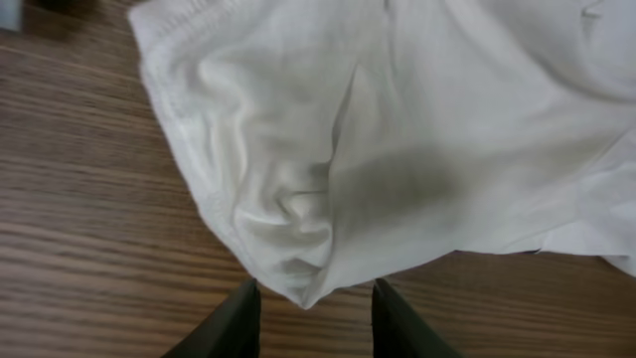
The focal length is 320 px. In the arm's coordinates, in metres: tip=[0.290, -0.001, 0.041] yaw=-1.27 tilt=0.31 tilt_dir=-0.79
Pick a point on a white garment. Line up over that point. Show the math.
White garment: at (398, 130)
Where the gripper would land: (285, 225)
Offset right in the picture ≈ 0.056 m
Offset up in the picture ≈ 0.037 m
Picture right, in the arm's axes = (cos(yaw), sin(yaw)) = (cos(-1.27), sin(-1.27)) = (0.296, -0.955)
Picture up, in the arm's axes = (-sin(yaw), cos(yaw)) = (0.955, 0.296)
Move = offset right * picture right + offset up * picture up = 0.056 * (0.296, -0.955) + 0.037 * (0.955, 0.296) = (0.052, -0.043) m
Goal = tip + move = (0.290, -0.001) + (0.052, -0.043) = (0.342, -0.044) m
Distance to move = sqrt(0.052^2 + (-0.043)^2) = 0.067 m
Lined up to begin with (within 0.02 m)? 0.067 >= 0.02, so no
